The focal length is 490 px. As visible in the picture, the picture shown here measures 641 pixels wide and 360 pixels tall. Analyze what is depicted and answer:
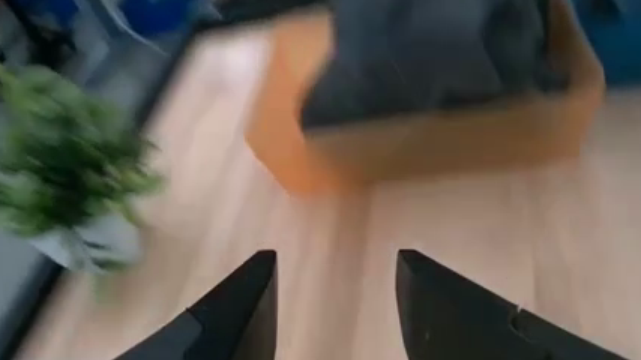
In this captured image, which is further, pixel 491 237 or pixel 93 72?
pixel 93 72

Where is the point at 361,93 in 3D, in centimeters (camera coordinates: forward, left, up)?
(35.7, -2.9, 6.3)

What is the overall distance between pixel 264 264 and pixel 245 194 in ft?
1.119

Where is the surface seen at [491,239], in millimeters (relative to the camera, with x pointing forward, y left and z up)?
(337, -116, -41)

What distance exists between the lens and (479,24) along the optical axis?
0.301 metres

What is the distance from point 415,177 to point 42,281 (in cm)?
33.0

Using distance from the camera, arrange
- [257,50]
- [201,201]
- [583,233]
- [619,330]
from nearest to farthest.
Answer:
[619,330]
[583,233]
[201,201]
[257,50]

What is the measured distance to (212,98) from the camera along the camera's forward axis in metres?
0.556

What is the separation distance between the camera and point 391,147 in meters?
0.368

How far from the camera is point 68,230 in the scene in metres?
0.350

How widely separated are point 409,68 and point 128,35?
2.957m

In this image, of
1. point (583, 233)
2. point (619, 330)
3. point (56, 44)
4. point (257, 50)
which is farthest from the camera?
point (56, 44)

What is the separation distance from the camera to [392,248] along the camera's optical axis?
35.3cm

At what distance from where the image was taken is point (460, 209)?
0.362 meters

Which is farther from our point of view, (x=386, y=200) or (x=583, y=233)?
(x=386, y=200)

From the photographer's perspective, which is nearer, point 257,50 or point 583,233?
point 583,233

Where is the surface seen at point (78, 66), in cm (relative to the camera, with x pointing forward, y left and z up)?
(282.7, 144.2, 67.6)

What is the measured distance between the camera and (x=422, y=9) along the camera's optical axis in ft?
1.031

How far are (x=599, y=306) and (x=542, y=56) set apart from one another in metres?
0.170

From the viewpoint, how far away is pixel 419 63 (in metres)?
0.322

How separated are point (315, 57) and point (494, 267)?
0.262 metres

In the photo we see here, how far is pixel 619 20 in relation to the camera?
14.07 inches

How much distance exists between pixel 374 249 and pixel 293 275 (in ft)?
0.206
